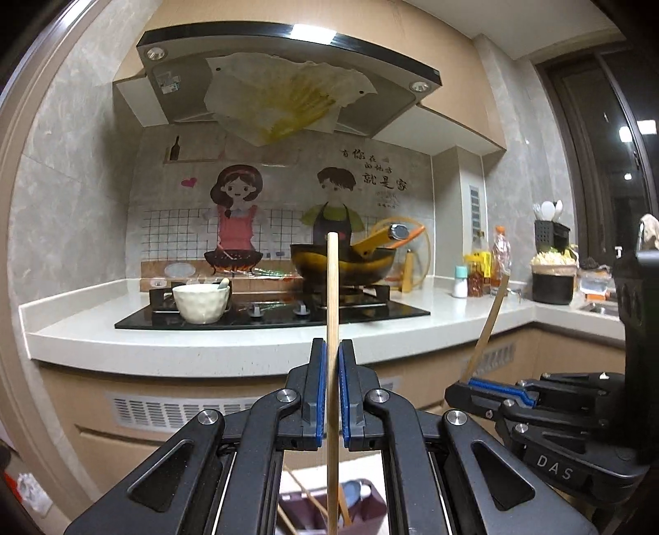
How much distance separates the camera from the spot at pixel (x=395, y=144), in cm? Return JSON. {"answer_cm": 107.5}
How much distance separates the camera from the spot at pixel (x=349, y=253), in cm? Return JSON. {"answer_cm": 59.6}
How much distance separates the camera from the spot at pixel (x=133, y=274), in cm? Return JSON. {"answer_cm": 77.0}
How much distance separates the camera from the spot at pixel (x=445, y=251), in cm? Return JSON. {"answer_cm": 112.0}
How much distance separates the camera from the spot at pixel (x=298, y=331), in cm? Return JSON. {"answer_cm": 44.1}
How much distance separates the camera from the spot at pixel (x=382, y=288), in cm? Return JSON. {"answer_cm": 70.3}
